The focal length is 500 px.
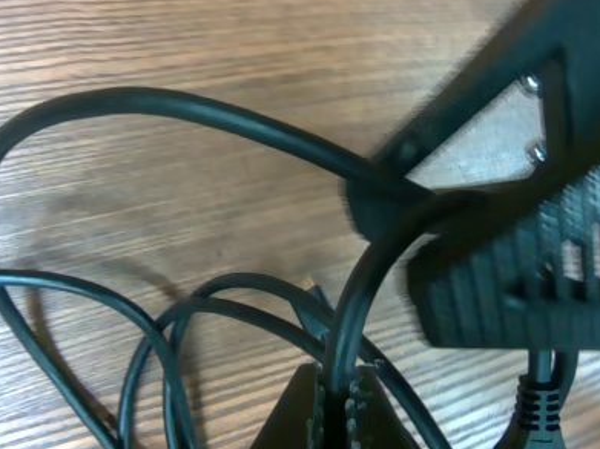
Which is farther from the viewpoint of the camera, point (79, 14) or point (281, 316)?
point (281, 316)

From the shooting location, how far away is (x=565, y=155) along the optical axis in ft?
0.234

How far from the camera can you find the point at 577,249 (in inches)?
2.92

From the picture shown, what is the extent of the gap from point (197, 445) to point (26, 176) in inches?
5.23

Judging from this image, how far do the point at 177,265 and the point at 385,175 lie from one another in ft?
0.424

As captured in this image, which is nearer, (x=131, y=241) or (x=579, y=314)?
(x=579, y=314)

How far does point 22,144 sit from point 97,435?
120mm

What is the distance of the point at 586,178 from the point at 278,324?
0.543ft

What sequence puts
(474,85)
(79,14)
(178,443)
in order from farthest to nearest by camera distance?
(178,443) → (79,14) → (474,85)

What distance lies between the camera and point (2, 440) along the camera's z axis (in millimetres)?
204

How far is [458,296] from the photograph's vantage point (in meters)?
0.077

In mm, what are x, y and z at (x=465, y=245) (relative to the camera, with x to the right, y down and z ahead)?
(26, 3, 76)

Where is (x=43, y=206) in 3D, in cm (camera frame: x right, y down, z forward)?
(-10.0, -0.7, 20.3)

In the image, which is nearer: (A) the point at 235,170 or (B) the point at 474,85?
(B) the point at 474,85

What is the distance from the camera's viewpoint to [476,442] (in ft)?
0.888

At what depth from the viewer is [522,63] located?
109mm

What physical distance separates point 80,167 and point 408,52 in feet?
0.525

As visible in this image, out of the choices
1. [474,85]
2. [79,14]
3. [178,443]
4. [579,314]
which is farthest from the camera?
[178,443]

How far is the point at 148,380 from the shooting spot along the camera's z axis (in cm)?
21.9

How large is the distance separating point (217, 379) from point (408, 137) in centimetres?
15.6

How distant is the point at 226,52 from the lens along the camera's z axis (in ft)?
0.716

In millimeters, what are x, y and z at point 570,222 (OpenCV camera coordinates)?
(41, 0, 72)

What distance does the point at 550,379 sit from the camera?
4.01 inches
